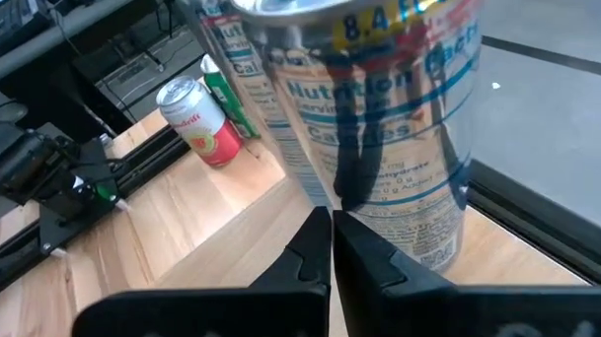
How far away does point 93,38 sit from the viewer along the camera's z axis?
2.387 feet

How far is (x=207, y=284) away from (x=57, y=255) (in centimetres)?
42.4

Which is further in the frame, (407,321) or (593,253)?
(593,253)

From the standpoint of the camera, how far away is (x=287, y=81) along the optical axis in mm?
72

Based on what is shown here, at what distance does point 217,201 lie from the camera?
0.433m

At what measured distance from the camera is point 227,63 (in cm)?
10.8

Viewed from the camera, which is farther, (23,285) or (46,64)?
(46,64)

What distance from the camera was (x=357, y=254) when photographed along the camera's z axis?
0.236ft

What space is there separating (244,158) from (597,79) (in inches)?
64.83

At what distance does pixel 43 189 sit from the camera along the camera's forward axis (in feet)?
1.422

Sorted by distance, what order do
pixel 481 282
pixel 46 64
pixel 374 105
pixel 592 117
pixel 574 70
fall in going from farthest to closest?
pixel 574 70 → pixel 592 117 → pixel 46 64 → pixel 481 282 → pixel 374 105

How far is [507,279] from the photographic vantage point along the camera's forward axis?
0.135 meters

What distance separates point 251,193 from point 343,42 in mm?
373

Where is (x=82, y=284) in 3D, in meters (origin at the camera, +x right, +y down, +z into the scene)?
(-0.287, 0.153, 0.425)

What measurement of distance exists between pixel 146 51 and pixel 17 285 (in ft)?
10.297

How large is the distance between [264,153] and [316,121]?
38.3 cm

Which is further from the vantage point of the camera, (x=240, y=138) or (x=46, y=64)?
(x=46, y=64)

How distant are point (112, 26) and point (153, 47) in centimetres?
286.9

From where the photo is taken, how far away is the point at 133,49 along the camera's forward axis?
3.338 m

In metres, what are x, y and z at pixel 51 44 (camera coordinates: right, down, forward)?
(-0.538, -0.268, 0.692)

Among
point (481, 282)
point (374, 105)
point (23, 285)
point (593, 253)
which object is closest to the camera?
point (374, 105)

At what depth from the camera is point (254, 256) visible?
186 mm

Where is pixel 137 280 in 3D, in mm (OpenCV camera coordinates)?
(-201, 138, 398)
